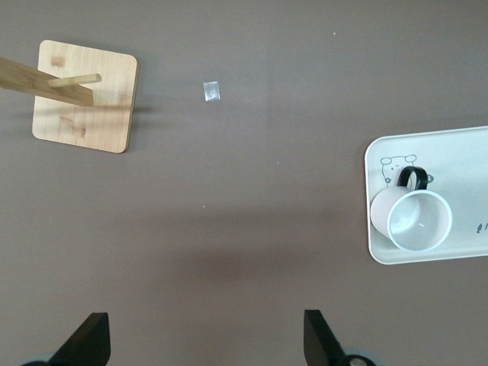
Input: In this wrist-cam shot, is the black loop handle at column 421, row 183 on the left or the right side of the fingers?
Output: right
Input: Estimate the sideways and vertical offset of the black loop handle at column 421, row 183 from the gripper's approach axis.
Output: right: 28.8 cm, then up: 4.9 cm
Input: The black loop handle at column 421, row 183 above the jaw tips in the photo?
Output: yes
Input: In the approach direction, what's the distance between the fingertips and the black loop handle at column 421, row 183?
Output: 31.9 cm
